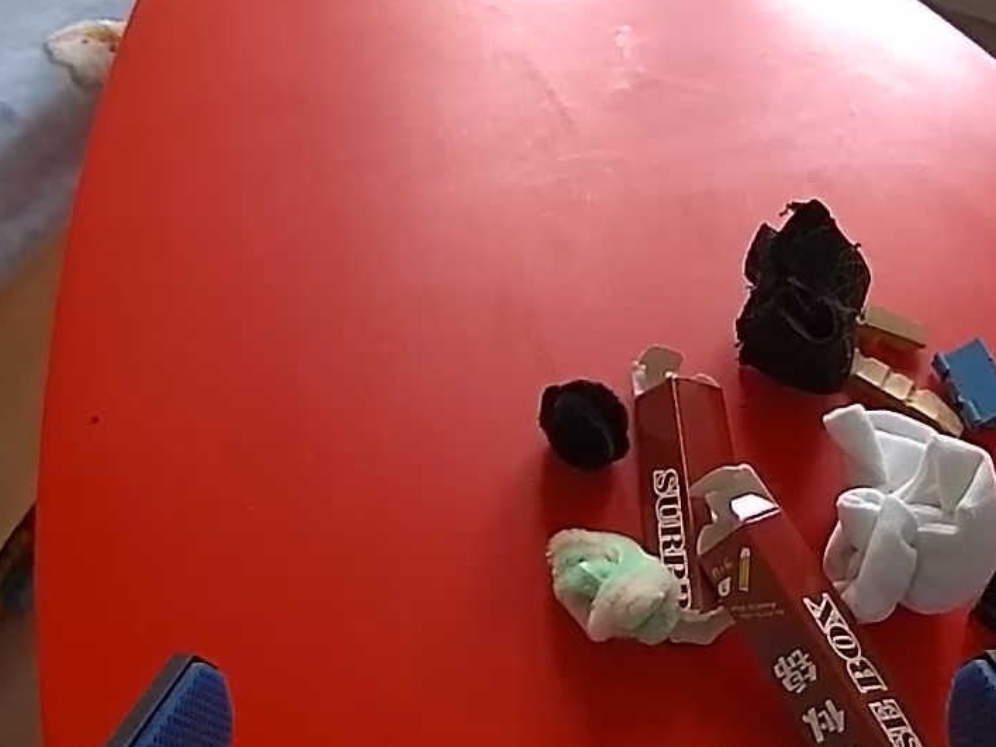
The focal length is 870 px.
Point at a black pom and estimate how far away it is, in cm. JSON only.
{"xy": [585, 425], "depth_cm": 23.5}
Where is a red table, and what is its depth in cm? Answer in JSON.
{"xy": [442, 176], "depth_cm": 34.3}
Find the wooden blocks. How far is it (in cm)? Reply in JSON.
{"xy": [888, 383], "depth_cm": 27.9}
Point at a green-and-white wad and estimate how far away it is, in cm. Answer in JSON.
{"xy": [612, 583], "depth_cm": 20.7}
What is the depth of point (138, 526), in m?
0.226
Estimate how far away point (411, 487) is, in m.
0.244
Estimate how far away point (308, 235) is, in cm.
31.3
